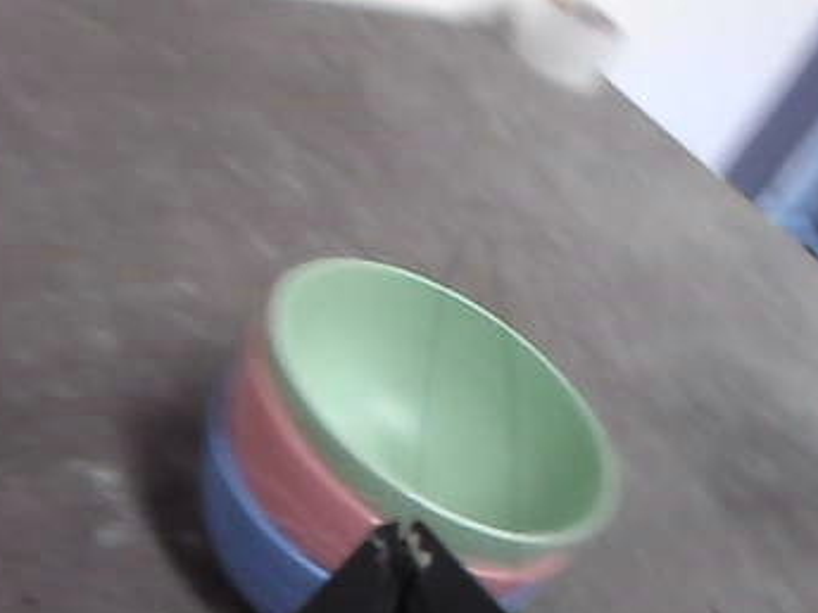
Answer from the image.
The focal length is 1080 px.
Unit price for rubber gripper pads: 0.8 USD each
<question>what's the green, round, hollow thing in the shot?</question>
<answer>a bowl</answer>
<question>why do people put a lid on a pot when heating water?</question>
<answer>It traps heat and steam so the water boils faster.</answer>
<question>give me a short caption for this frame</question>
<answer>Stacked colourful bowls seen up close from a gripper camera.</answer>
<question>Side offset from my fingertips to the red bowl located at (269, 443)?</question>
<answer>1.7 in left</answer>
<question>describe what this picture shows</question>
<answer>A tilted, slightly blurry view of green, red and blue bowls nested in a stack on a grey-brown surface, with a dark gripper tip at the bottom edge.</answer>
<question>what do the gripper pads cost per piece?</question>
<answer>0.8 USD</answer>
